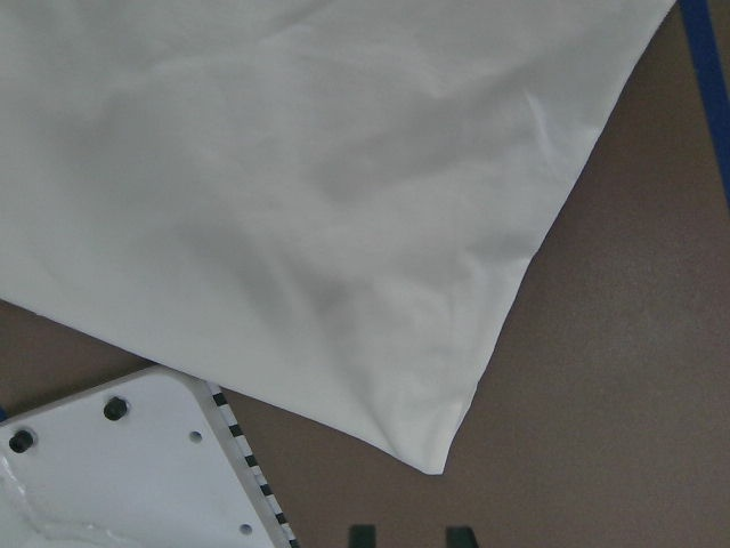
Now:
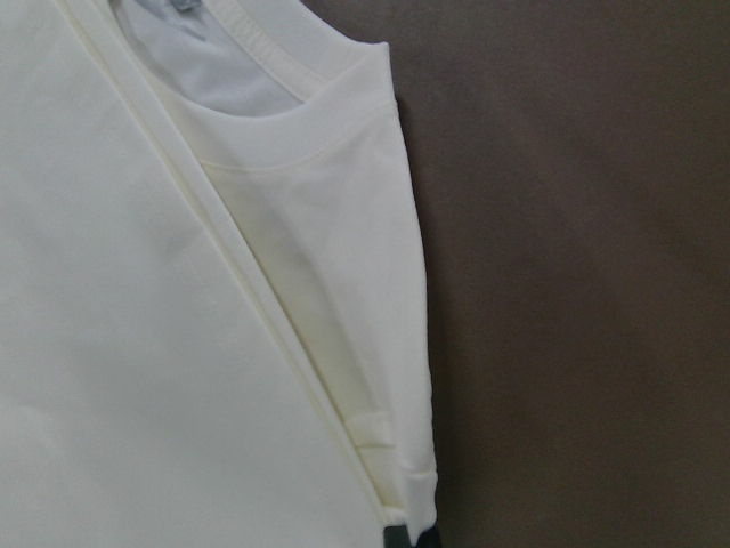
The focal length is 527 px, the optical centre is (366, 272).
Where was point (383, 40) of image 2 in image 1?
out of view
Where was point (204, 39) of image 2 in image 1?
out of view
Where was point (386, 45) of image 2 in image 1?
out of view
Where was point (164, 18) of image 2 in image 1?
out of view
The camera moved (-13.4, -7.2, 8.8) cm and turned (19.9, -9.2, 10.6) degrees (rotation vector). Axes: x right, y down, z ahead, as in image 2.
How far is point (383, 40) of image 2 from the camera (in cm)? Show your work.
Same point in image 1: out of view, so can't triangulate
Depth by eye ~ 20.1 cm
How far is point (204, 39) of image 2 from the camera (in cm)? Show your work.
Same point in image 1: out of view, so can't triangulate
Depth by eye ~ 21.7 cm
